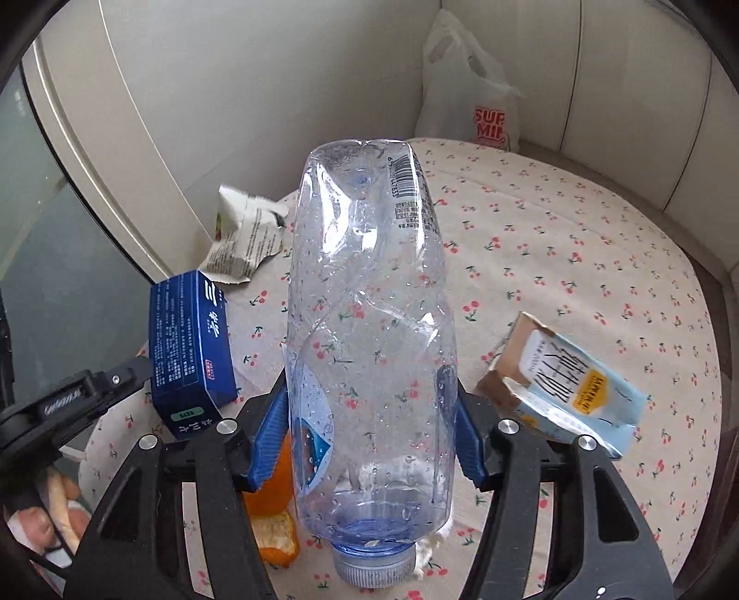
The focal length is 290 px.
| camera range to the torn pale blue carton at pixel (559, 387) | 14.6 cm |
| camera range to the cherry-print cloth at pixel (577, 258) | 22.4 cm |
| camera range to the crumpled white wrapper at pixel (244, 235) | 24.5 cm |
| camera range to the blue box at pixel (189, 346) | 17.3 cm |
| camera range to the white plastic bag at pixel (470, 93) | 51.7 cm |
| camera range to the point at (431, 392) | 7.7 cm |
